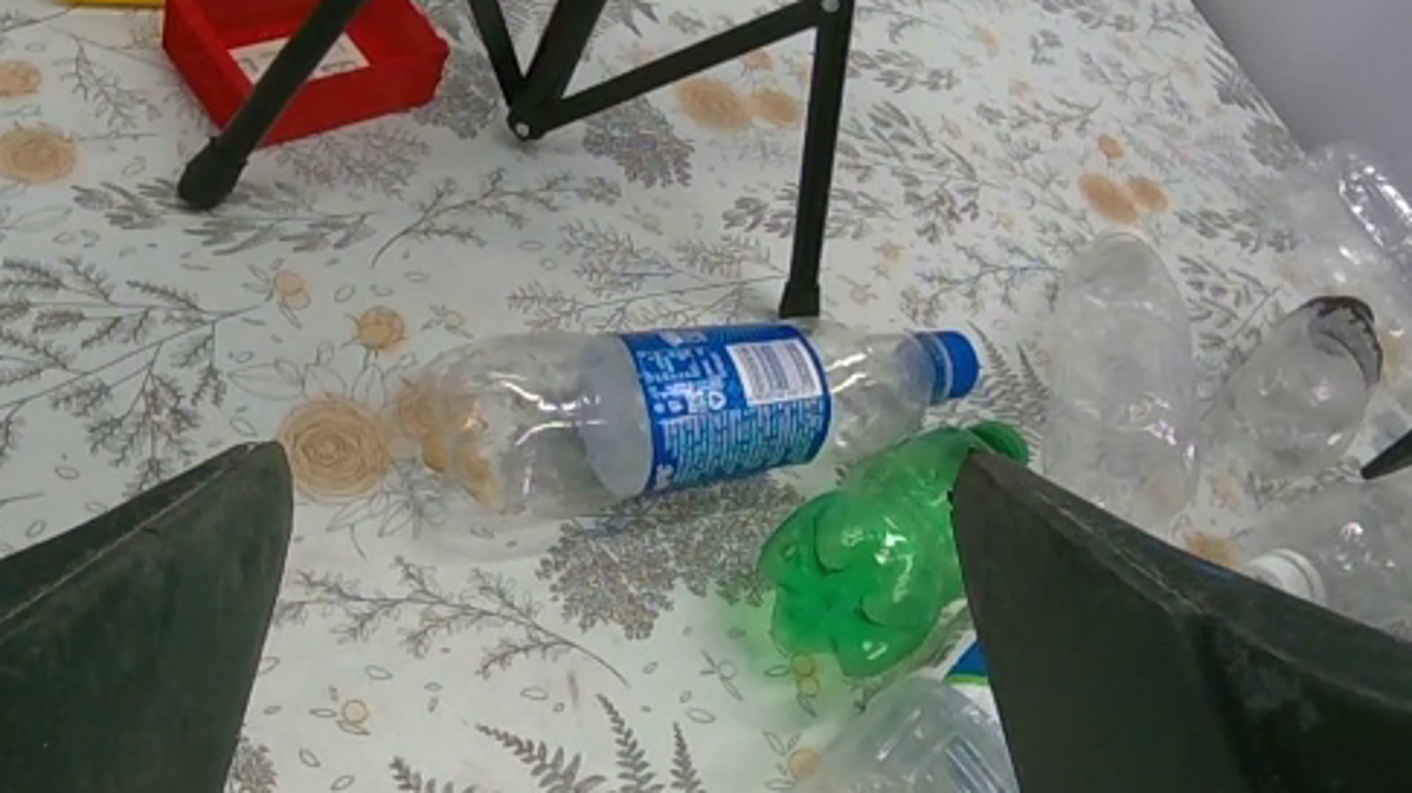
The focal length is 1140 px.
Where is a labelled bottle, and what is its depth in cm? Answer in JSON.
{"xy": [550, 422], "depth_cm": 40.1}
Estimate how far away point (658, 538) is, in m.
0.426
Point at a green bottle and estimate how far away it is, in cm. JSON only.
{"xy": [861, 562], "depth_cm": 37.4}
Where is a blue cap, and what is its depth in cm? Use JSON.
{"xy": [951, 355], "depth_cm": 47.5}
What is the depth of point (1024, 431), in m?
0.535
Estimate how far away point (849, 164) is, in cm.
60.2
